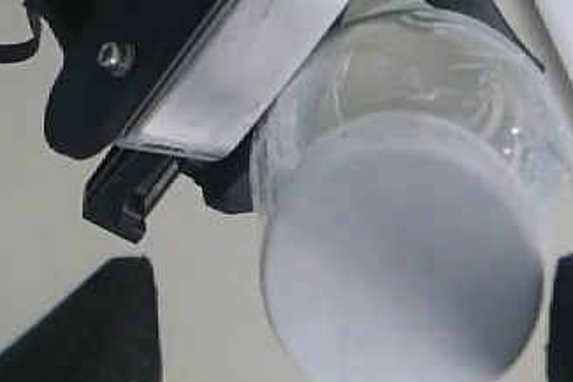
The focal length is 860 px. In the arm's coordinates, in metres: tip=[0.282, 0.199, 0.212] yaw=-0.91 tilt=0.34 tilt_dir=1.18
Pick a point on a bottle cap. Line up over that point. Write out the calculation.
Bottle cap: pixel (401, 270)
Going straight down, the gripper lands at: (358, 323)
Error right in the image ≈ 0.005 m
Error up in the image ≈ 0.009 m
Image right, in the arm's axes = (cos(yaw), sin(yaw)) = (cos(-0.91), sin(-0.91)) = (0.614, -0.790)
Image up, in the arm's axes = (-sin(yaw), cos(yaw)) = (0.790, 0.614)
Move = error right × image right + error up × image up = 0.005 × (0.614, -0.790) + 0.009 × (0.790, 0.614) = (0.010, 0.002) m
New position = tip + move = (0.282, 0.199) + (0.010, 0.002) = (0.292, 0.201) m
Length of the move = √(0.010² + 0.002²) = 0.010 m
Lined up before the move (within 0.02 m)? 0.010 < 0.02, so yes
